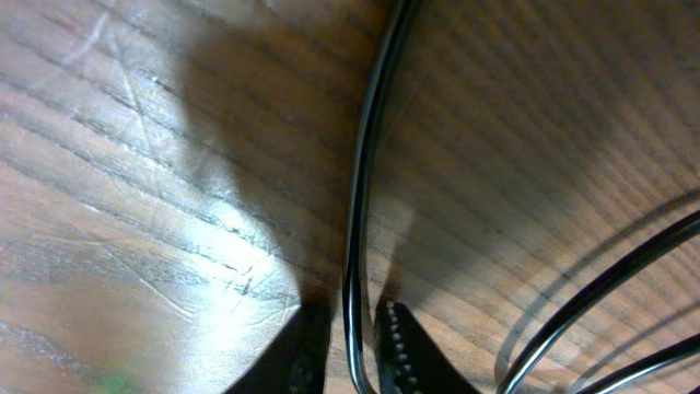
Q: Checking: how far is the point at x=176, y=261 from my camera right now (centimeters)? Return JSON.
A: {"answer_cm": 8}
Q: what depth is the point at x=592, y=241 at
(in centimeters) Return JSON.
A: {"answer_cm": 9}
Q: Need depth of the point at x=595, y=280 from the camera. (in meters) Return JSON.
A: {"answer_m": 0.10}
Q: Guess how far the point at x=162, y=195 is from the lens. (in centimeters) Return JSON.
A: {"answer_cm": 7}
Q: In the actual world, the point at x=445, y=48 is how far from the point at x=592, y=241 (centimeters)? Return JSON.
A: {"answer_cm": 6}
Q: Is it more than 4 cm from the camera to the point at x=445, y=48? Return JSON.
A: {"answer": true}
